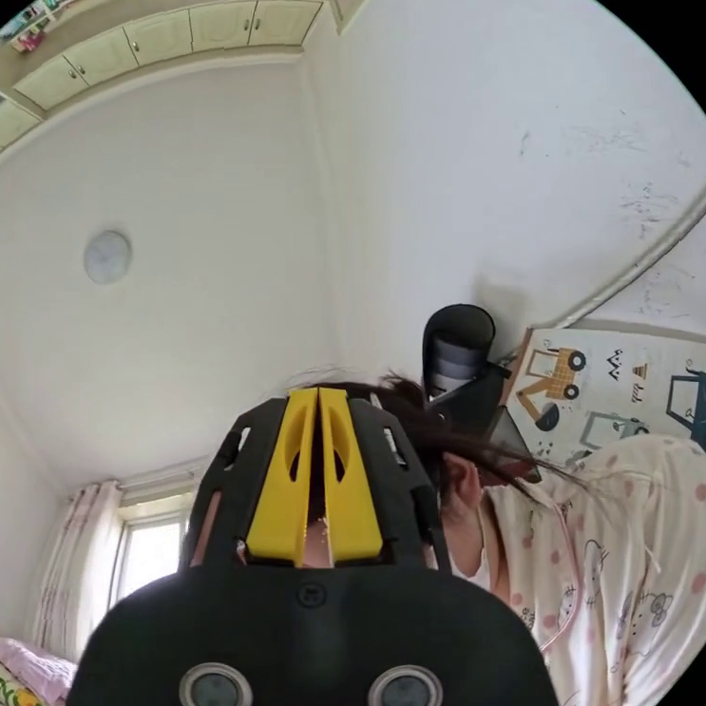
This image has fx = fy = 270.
How much distance lies between pixel (154, 343) and pixel (154, 364), point to point? Answer in feet. No need to be exact. Format: JSON
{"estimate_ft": 1}

Give me the depth of pixel (199, 298). Answer in feet. No need to be exact. Format: JSON
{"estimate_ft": 10}

Tell me the distance from the viewpoint to pixel (198, 333). Answer in feet. No need to be exact. Format: JSON
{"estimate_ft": 10}

What distance separates pixel (154, 364) from the camera? Answer in feet. No need to be exact. Format: JSON
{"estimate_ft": 9}

Please determine how far apart pixel (199, 298) and pixel (192, 322) are. Answer in feet. No need to be exact. Format: JSON
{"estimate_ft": 1}

Distance of pixel (168, 401) relative to pixel (198, 333)? Answer in feet. No need to be exact. Format: JSON
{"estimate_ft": 4}

